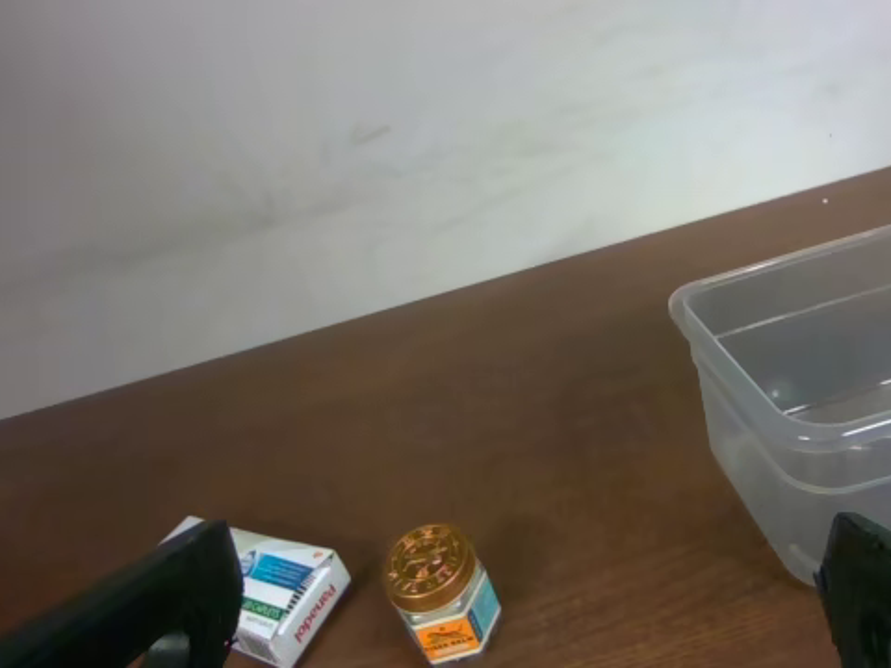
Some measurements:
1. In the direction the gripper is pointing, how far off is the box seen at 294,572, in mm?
147 mm
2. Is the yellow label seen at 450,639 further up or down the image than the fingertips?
down
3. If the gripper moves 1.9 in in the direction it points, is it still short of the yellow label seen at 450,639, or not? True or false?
true
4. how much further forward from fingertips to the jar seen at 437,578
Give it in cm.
11.1 cm
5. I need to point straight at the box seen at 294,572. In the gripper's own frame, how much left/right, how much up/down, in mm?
left: 122 mm, down: 167 mm
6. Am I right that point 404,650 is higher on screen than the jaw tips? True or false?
false
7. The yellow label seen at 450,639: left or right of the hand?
left
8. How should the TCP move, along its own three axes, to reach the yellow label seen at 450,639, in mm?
left: 37 mm, down: 162 mm, forward: 106 mm
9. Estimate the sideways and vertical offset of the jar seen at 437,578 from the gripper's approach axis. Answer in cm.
left: 4.2 cm, down: 13.1 cm
